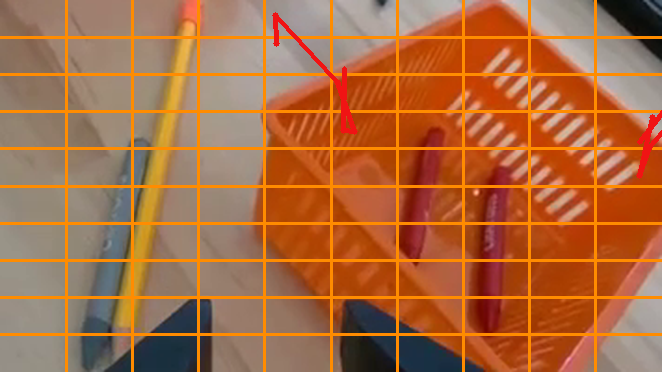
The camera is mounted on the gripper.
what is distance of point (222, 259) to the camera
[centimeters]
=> Approximately 21 cm.
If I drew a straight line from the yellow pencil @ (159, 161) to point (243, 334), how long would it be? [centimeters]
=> Approximately 7 cm.
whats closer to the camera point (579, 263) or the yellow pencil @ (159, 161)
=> The yellow pencil @ (159, 161).
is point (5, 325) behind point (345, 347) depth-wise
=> Yes.
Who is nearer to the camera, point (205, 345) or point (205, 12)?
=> Point (205, 345).
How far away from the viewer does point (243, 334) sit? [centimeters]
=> Approximately 20 cm.
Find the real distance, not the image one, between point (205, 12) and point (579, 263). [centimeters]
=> Approximately 20 cm.
